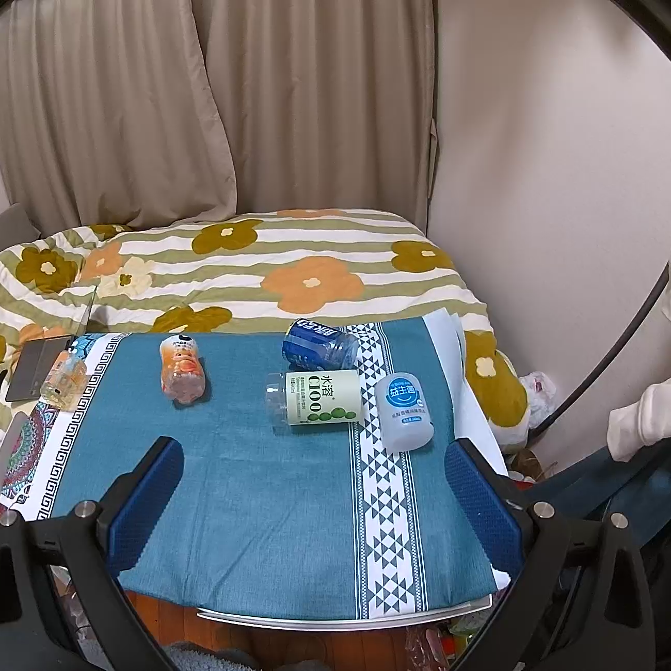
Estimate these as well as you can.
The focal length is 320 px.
Prompt: I'd like the distance from the camera to the dark blue cup located at (318, 345). (Unit: inches) A rough figure will do.
Response: Approx. 16 in

Prompt: Is the white cup located at (403, 413) small enough across to fit a 1 in opening? Return a boolean.
Response: False

Prompt: Say the depth of the green-label cup located at (318, 399). (Unit: inches) A rough figure will do.
Response: Approx. 14 in

Prompt: Please tell me the depth of the white cup located at (403, 413) as seen from the camera. (Unit: inches) A rough figure will do.
Response: Approx. 13 in

